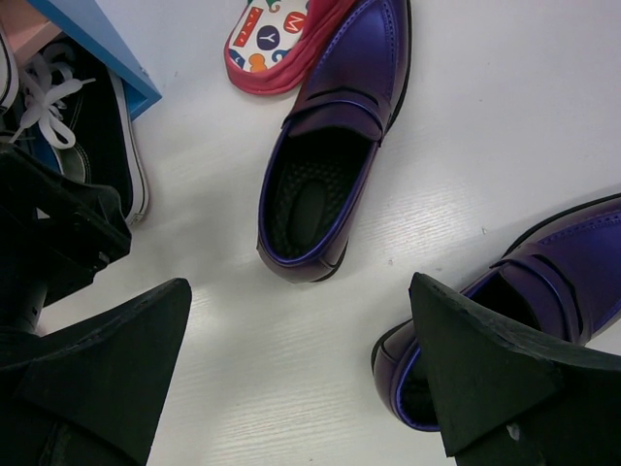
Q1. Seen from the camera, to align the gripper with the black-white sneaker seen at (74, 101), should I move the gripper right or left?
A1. Left

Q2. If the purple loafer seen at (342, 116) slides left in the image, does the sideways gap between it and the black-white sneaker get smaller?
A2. Yes

